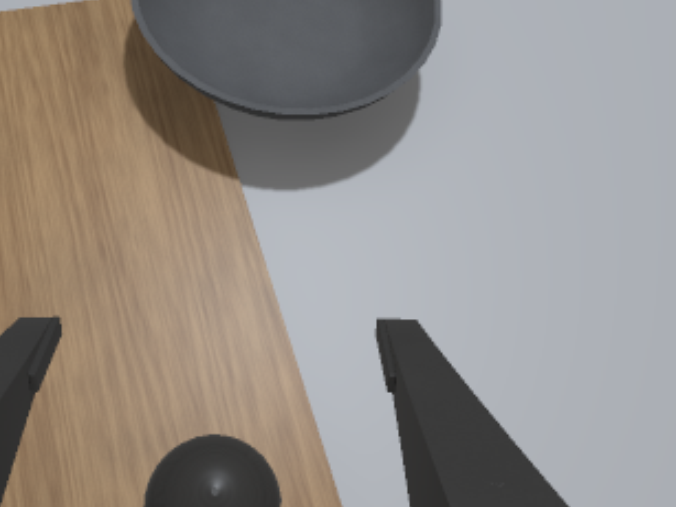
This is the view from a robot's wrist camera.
Of the pair the ball seen at (212, 494) and the bowl seen at (285, 1), the one farther out is the bowl.
Measured from the camera, point (648, 375) is 32.0 centimetres away.
From the viewpoint of this photo, point (56, 426) is 27.0 centimetres away.
From the lens, point (219, 20) is about 36.1 centimetres away.
The bowl seen at (285, 1) lies at a distance from the ball seen at (212, 494) of about 24.0 centimetres.
The estimated depth of point (42, 62) from the camera is 33.9 centimetres.
